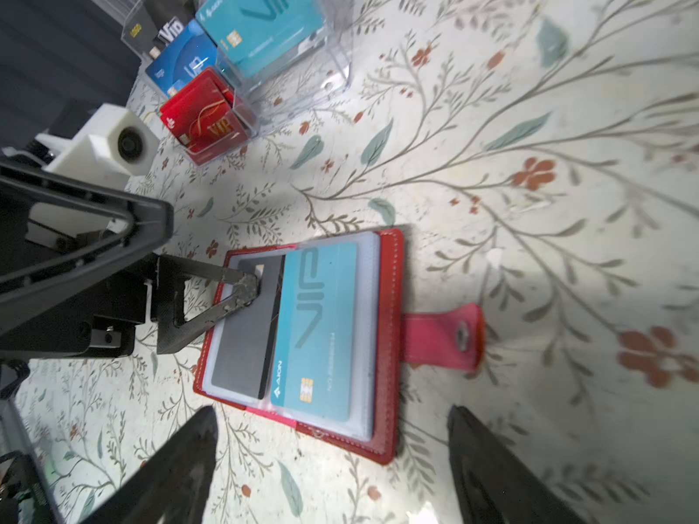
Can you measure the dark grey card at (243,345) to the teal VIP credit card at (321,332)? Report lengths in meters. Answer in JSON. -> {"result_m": 0.065}
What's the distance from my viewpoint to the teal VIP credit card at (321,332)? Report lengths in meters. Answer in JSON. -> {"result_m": 0.161}
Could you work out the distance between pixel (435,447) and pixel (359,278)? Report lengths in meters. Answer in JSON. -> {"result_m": 0.078}
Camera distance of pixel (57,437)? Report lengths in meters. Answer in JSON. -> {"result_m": 0.338}
